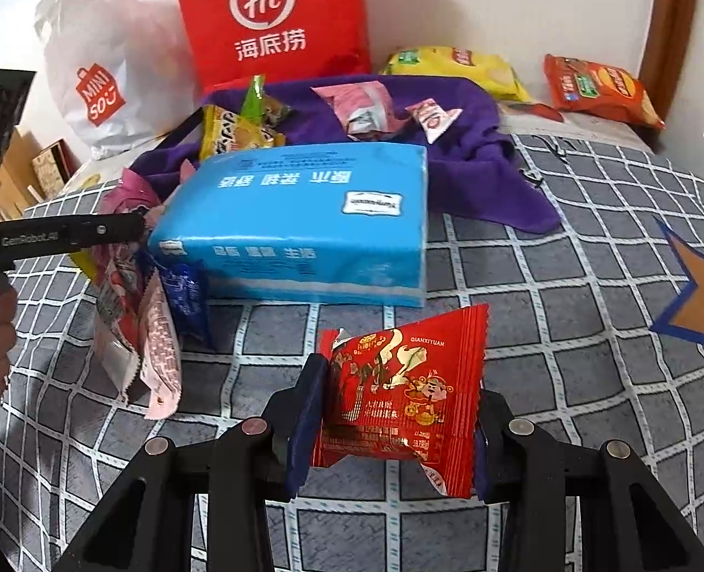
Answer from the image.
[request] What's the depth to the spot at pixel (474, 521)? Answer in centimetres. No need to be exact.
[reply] 11 centimetres.
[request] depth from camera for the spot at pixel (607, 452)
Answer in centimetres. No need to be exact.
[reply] 6 centimetres.
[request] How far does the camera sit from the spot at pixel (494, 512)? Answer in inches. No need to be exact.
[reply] 4 inches.
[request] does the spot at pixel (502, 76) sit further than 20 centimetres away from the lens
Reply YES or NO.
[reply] YES.
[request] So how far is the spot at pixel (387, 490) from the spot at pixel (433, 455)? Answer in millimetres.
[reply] 61 millimetres.
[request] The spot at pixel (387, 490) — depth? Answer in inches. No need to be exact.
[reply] 5 inches.
